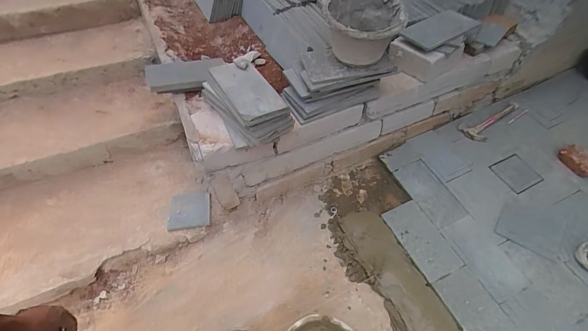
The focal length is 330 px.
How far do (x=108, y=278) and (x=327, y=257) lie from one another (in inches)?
32.58

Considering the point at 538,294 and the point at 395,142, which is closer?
the point at 538,294

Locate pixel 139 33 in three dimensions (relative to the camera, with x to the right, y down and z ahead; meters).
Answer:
(-0.804, -0.688, 1.737)

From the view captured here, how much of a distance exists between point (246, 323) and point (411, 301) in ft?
1.886

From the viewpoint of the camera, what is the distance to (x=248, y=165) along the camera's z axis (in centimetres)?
117.2

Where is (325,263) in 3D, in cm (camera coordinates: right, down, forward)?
(12.0, 37.3, 127.1)

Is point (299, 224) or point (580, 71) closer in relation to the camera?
point (299, 224)

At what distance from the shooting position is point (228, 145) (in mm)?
1085

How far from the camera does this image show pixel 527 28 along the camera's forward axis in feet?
4.604

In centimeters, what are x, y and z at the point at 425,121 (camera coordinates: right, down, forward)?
(57.3, -19.2, 146.1)

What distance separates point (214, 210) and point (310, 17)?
89.1 centimetres

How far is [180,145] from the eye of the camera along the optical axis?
5.273 feet

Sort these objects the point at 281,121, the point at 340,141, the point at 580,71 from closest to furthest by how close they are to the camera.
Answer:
the point at 281,121 < the point at 340,141 < the point at 580,71

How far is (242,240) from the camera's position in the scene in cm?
133.9

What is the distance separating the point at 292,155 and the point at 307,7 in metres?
0.620

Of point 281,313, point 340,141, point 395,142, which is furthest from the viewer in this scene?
point 395,142

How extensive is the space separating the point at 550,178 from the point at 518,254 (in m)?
0.390

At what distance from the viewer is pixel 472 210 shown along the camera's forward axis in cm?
127.2

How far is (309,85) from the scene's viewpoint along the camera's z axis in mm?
1075

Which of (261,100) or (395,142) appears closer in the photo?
(261,100)

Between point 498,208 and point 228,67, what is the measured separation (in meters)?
1.142

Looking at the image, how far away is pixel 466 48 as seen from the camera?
1299 millimetres

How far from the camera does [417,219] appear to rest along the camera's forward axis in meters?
1.280
